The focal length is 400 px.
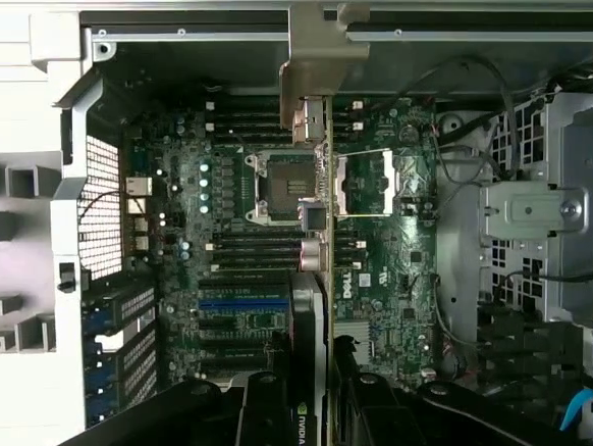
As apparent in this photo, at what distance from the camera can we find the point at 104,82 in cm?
26.9

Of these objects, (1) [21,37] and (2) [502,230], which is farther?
(1) [21,37]

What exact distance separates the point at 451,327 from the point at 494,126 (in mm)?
217

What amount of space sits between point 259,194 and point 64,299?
204mm

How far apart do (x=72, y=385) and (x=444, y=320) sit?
1.157 ft

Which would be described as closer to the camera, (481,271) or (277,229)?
(277,229)

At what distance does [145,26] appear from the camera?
0.826 ft

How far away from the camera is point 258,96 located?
40.4 centimetres

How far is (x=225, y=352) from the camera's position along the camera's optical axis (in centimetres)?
40.6

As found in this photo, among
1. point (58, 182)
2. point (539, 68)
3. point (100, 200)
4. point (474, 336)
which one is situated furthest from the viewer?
point (474, 336)

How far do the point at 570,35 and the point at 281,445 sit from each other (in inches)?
12.61

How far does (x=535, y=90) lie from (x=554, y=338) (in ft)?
0.76

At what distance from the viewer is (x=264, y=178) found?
404 millimetres

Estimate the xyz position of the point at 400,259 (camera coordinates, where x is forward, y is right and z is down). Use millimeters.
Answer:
(415, 107, 38)

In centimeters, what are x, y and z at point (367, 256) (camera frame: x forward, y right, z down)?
(41.3, 7.2, 3.5)

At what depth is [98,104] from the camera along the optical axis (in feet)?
0.90

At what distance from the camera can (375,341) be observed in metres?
0.41

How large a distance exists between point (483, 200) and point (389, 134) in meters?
0.12

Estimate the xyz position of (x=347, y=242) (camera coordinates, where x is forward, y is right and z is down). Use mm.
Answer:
(409, 52, 20)

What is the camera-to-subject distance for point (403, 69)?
13.26 inches

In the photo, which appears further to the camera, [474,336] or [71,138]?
[474,336]

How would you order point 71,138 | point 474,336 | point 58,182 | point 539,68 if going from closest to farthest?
point 71,138 → point 539,68 → point 58,182 → point 474,336

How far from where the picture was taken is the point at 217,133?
400 millimetres
